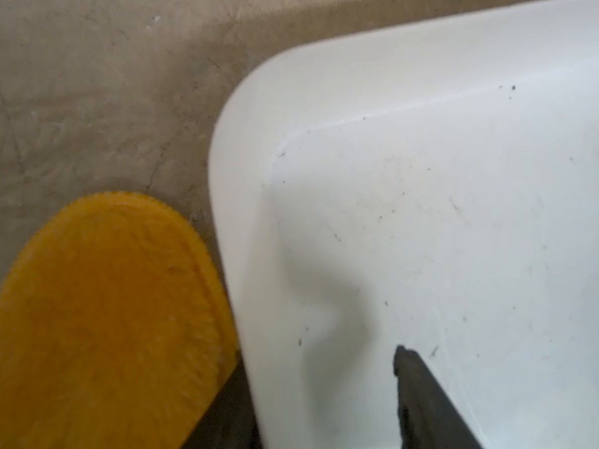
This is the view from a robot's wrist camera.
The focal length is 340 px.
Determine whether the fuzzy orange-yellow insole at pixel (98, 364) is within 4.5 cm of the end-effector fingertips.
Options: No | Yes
No
